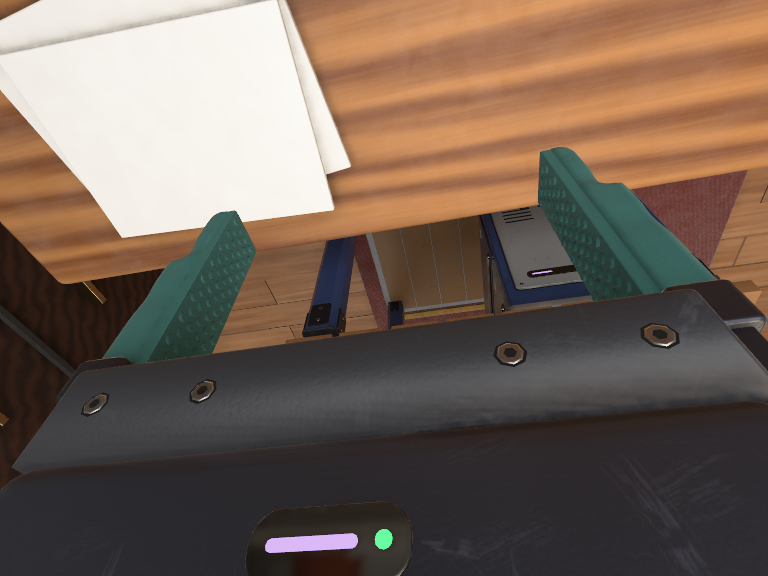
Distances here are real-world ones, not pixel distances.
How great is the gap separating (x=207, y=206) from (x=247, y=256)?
0.348 meters

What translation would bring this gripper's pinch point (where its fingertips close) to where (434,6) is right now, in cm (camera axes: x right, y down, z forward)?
(4.3, -21.0, 19.2)

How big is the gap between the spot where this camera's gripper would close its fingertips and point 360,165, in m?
0.306

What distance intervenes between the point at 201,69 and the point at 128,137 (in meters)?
0.114

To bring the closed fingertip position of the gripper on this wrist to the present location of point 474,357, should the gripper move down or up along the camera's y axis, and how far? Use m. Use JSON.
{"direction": "down", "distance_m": 0.042}

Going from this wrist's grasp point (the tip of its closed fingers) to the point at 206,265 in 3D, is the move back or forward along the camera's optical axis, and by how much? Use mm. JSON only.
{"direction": "back", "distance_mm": 23}

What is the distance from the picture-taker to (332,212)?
0.476 meters

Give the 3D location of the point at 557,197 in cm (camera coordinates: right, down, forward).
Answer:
(5.4, -2.8, 12.3)

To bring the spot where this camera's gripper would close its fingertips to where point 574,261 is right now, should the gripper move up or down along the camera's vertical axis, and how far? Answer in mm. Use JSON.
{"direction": "down", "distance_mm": 23}

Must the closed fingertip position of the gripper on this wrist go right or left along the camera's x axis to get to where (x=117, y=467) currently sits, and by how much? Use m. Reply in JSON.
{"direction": "left", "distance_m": 0.040}

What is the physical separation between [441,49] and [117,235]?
1.456 ft

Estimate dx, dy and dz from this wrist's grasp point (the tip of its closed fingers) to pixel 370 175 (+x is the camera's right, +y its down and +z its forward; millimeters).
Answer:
(-15, -95, 295)

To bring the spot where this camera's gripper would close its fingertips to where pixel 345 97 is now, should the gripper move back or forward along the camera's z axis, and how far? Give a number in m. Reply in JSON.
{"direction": "forward", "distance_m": 0.242}

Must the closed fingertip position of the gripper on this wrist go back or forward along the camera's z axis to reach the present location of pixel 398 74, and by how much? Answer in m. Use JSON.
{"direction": "forward", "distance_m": 0.227}

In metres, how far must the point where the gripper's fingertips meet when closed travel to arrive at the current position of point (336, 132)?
0.291

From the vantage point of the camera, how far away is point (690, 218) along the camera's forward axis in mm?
1306

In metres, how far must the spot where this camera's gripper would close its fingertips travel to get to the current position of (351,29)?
0.287

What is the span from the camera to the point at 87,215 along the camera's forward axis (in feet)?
1.604

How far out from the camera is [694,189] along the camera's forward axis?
1.240 metres

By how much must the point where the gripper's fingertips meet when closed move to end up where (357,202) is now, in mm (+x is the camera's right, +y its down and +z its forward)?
(-31, -69, 317)
